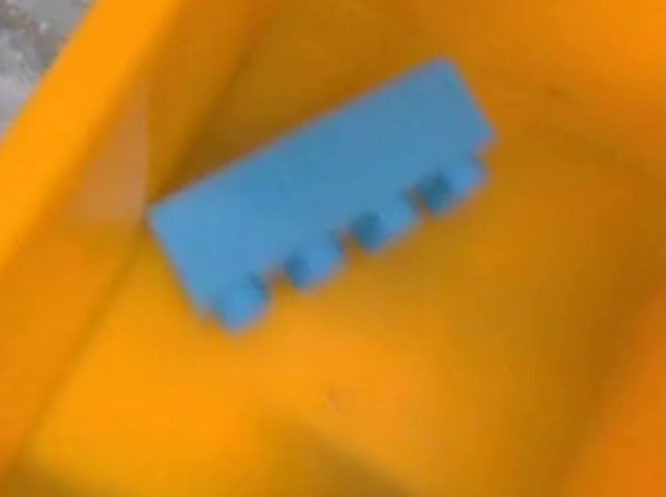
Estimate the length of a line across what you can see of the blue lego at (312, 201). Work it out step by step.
True size ≈ 6.3 cm
Edges: (177, 277), (479, 109)
Size in the image = √((479 − 177)² + (277 − 109)²) = 346 px
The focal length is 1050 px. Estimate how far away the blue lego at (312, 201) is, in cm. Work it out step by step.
Distance from the camera = focal length × true size ÷ size in the image = 1050 × 6.3 ÷ 346 = 19.1 cm
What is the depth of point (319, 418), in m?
0.211
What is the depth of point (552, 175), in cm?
22.9
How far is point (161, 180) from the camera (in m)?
0.200
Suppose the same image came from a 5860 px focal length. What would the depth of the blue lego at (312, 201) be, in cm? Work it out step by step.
Distance from the camera = focal length × true size ÷ size in the image = 5860 × 6.3 ÷ 346 = 106.7 cm
